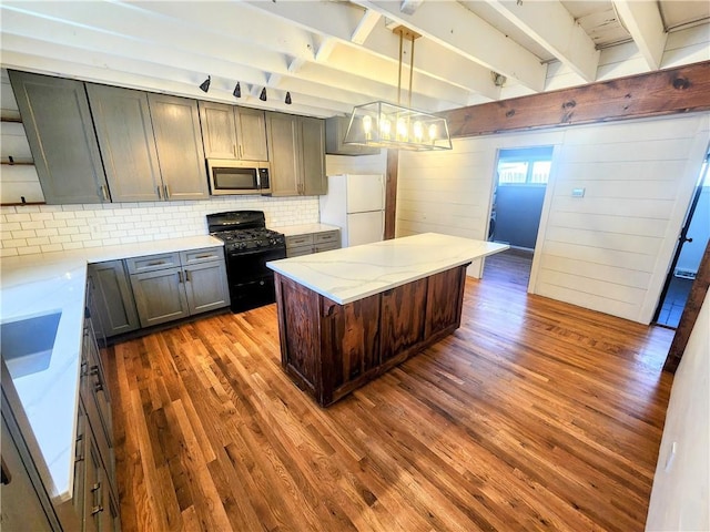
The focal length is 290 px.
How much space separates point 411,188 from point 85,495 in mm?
5092

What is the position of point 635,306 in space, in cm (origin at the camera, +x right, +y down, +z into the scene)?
(313, 45, 324)

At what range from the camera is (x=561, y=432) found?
1881mm

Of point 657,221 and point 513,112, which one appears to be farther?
point 513,112

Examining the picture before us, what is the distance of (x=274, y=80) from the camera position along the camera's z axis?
2.65 m

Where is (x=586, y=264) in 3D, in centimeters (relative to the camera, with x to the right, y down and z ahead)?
(280, -2, 351)

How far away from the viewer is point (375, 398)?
2178 mm

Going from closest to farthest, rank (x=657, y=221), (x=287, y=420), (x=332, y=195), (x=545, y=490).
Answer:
(x=545, y=490)
(x=287, y=420)
(x=657, y=221)
(x=332, y=195)

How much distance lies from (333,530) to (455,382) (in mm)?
1364

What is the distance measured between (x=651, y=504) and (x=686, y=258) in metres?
4.95

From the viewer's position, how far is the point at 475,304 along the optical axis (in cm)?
377

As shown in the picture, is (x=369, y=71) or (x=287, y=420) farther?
(x=369, y=71)

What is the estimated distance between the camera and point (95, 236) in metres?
2.98

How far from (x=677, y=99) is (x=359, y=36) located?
294 cm

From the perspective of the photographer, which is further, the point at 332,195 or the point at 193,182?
the point at 332,195

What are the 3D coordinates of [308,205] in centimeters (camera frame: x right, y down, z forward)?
(-72, -95, 457)

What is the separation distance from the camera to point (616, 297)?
336cm

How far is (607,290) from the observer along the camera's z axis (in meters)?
3.41

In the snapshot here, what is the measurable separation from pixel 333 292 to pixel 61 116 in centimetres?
286

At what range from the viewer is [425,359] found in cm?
263

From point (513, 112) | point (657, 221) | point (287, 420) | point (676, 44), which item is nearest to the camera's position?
point (287, 420)

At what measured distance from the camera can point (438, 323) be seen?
2.87m

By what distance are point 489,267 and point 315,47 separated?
14.7ft
